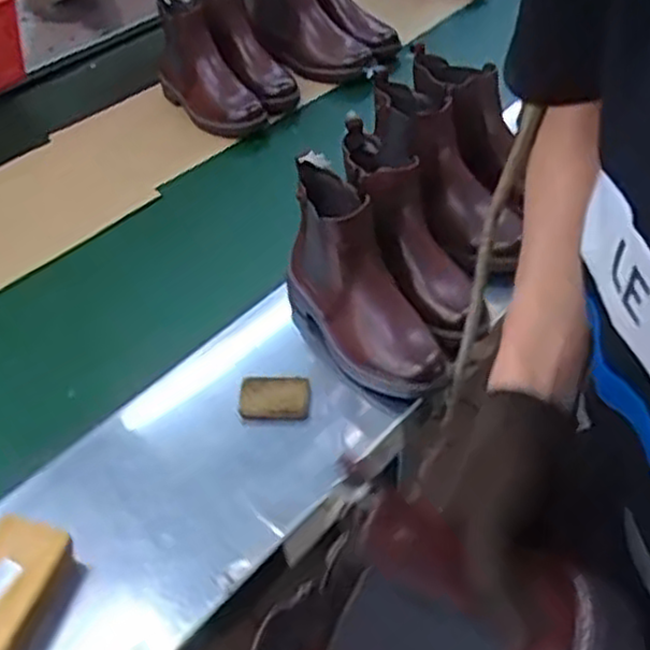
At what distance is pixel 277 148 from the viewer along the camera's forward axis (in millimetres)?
1196

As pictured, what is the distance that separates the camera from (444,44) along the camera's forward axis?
1.433 metres

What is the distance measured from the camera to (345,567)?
0.386 meters

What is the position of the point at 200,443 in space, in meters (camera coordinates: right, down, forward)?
(-0.123, 0.116, 0.752)

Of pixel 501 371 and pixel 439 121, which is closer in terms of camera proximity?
pixel 501 371

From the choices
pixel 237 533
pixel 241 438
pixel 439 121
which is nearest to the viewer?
pixel 237 533

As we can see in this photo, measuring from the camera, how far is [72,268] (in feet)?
3.269

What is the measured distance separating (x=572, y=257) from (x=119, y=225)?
0.741 metres

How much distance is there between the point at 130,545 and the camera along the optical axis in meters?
0.672

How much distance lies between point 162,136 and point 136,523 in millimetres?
793

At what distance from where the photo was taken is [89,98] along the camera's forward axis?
1.390 metres

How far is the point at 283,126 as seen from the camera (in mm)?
1212

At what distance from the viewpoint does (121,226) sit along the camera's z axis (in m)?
1.044

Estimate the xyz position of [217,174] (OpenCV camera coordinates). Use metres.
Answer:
(-0.158, -0.221, 1.135)

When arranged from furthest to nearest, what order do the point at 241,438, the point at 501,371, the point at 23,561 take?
the point at 241,438 > the point at 23,561 > the point at 501,371

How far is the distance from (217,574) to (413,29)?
1068 mm

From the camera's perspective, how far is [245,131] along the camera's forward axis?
117.6cm

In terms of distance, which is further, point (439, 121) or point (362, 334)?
point (439, 121)

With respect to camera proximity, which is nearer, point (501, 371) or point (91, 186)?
point (501, 371)

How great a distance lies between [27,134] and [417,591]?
3.917 ft

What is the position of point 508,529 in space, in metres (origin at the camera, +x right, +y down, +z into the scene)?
(0.088, 0.098, 0.367)

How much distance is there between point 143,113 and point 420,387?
0.752 meters

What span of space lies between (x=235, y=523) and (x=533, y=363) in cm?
36.3
